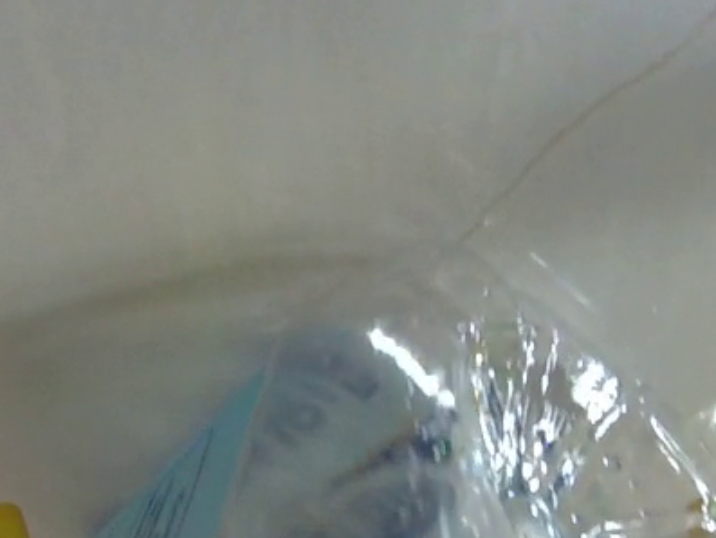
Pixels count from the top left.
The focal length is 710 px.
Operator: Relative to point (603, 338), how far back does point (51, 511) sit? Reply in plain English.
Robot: With point (603, 338) set to zero depth, point (51, 511) sits at 3.1 centimeters.
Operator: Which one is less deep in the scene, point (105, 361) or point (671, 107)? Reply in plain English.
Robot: Of point (671, 107) and point (105, 361), the one nearer the lens is point (671, 107).
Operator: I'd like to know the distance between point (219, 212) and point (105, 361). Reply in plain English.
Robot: The direct distance between point (219, 212) and point (105, 361) works out to 3.1 centimeters.
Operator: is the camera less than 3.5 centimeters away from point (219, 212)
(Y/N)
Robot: N
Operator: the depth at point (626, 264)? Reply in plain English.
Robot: Measured from the camera, point (626, 264) is 8.2 centimeters away.
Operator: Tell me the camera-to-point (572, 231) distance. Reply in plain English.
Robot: Point (572, 231) is at a depth of 8.1 centimeters.
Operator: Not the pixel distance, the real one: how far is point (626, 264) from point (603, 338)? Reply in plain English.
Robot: The distance from point (626, 264) to point (603, 338) is 1.1 centimeters.
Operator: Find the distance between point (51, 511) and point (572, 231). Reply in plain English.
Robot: Point (51, 511) and point (572, 231) are 9.8 centimeters apart.
